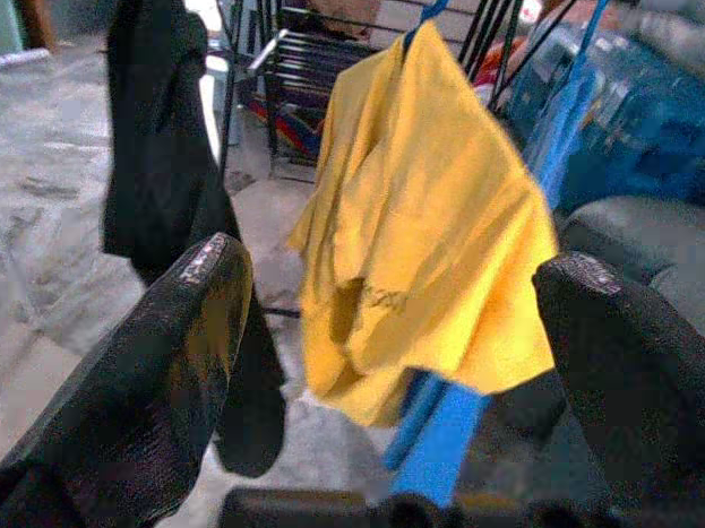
Okay, the point at [634, 323] versus the point at [74, 253]: which one's closer to the camera? point at [634, 323]
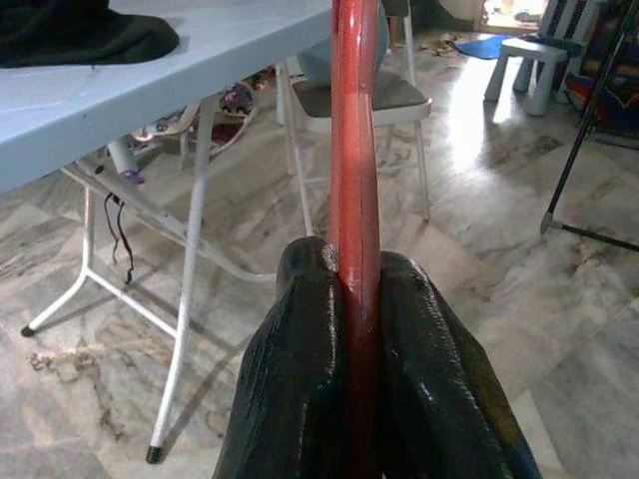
Okay, the point at [173, 98] versus the point at [84, 121]: which one's closer to the camera? point at [84, 121]
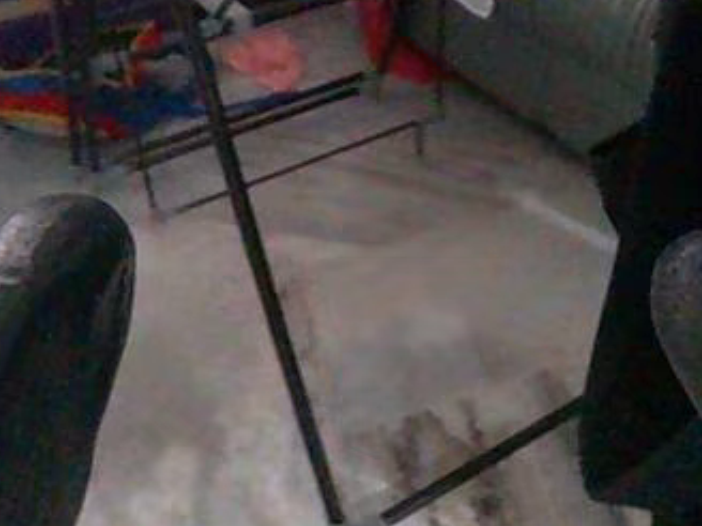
Okay, the point at [182, 473] versus the point at [65, 488]: which one's closer to the camera? point at [65, 488]
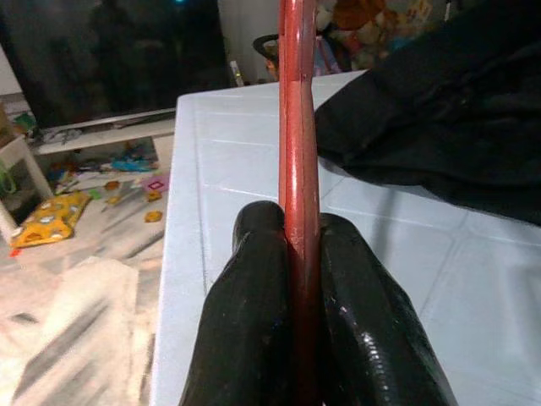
Okay, the point at [183, 132] versus the point at [399, 294]: which one's closer to the camera? point at [399, 294]
